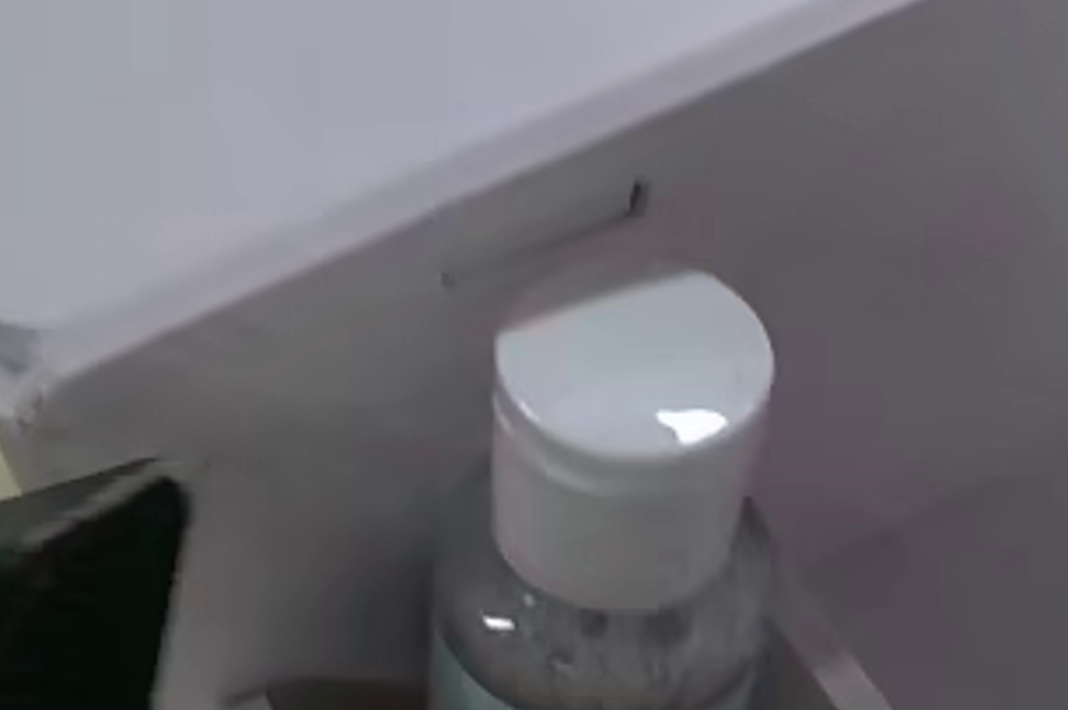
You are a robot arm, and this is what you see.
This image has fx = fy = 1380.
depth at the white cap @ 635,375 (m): 0.11
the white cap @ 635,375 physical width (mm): 22
